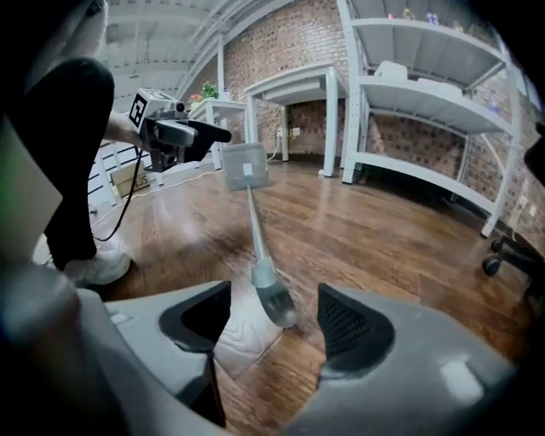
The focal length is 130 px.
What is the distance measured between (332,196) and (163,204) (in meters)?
0.824

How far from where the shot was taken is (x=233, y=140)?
2.072m

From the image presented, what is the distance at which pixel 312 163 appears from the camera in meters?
1.299

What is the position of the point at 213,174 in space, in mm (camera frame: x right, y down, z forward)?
(-528, -386, 1033)

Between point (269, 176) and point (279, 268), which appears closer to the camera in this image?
point (279, 268)

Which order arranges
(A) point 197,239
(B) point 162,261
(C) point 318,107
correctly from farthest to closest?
(C) point 318,107
(A) point 197,239
(B) point 162,261

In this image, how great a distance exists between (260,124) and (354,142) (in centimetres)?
152.1

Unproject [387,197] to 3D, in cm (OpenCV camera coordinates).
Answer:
(56.7, -10.6, 51.7)

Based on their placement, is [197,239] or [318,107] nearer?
[197,239]

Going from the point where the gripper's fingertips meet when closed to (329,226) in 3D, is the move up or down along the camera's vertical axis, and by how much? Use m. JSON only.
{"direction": "up", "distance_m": 0.031}

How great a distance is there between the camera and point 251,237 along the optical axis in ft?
1.037

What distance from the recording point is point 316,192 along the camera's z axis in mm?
558

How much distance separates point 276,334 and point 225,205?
1.465 ft

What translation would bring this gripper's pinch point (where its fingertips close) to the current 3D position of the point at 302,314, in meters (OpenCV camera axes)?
(0.049, 0.085, 0.052)

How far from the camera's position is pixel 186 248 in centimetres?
28.5

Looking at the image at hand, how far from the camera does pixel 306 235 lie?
0.312 m

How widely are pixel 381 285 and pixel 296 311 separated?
0.161 m

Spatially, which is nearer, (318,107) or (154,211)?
(154,211)

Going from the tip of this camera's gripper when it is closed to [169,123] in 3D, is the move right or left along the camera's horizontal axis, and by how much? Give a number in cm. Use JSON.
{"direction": "left", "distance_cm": 14.3}

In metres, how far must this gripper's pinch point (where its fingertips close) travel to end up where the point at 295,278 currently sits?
0.126

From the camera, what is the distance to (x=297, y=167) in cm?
112.8

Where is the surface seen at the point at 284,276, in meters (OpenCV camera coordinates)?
(0.020, 0.102, 0.218)

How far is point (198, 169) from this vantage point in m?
1.431

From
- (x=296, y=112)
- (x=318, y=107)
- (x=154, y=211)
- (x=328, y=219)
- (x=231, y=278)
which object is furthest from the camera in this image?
(x=296, y=112)

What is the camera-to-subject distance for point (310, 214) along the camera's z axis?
1.314 feet

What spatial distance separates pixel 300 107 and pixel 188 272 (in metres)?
1.694

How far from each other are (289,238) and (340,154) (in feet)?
4.114
